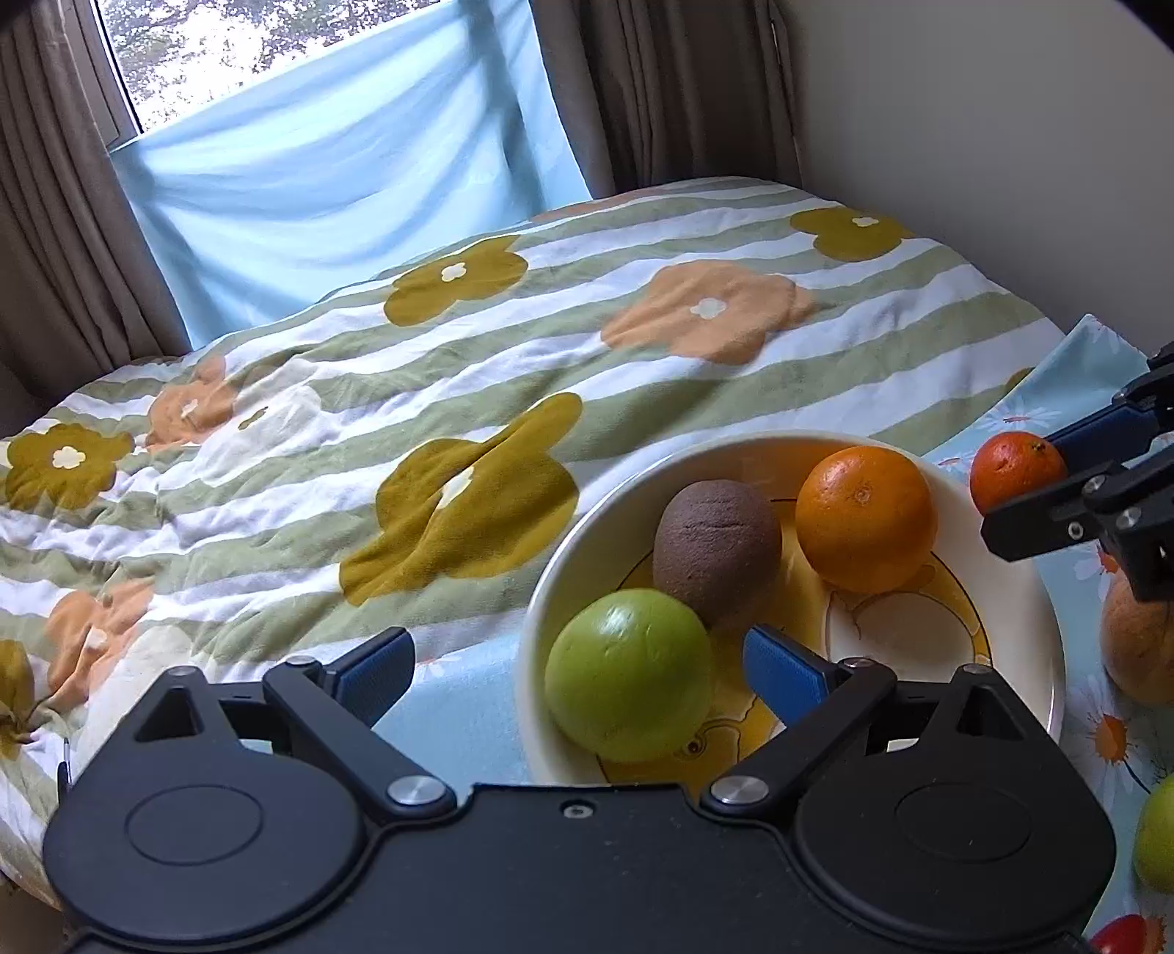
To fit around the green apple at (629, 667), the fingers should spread 5.2 centimetres.
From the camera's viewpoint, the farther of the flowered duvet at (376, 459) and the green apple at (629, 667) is the flowered duvet.
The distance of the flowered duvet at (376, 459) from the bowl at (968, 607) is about 61.5 centimetres.
